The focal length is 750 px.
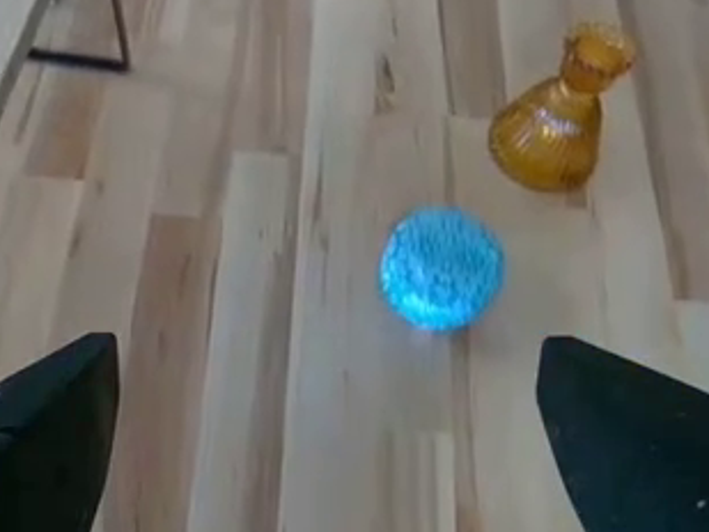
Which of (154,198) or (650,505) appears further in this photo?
(154,198)

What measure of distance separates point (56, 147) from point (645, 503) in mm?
434

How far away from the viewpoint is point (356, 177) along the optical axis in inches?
18.48

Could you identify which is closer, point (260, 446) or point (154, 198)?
point (260, 446)

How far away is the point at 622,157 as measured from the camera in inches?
19.86

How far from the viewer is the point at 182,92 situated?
481mm

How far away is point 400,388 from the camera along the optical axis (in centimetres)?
41.2

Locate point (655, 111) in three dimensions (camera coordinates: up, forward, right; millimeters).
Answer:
(105, 527, 201)

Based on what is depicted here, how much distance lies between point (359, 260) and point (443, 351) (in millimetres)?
72

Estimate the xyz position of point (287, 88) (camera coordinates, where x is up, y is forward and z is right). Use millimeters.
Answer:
(119, 495, -46)

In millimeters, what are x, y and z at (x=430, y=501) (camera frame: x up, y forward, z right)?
(-120, 388, 37)

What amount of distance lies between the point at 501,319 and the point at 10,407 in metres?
0.381

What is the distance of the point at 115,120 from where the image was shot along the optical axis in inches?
18.25

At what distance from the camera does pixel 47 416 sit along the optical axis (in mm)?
77

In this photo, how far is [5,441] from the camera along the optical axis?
0.228 ft

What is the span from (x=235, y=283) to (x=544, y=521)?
0.678ft

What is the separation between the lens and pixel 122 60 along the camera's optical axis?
18.98 inches

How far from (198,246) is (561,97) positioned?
231 millimetres

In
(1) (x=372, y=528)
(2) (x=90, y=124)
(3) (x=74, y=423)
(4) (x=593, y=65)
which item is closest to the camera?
(3) (x=74, y=423)

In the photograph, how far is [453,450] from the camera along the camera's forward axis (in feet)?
1.317

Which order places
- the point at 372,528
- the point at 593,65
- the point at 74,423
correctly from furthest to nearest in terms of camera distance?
1. the point at 593,65
2. the point at 372,528
3. the point at 74,423

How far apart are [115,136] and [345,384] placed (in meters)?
0.213
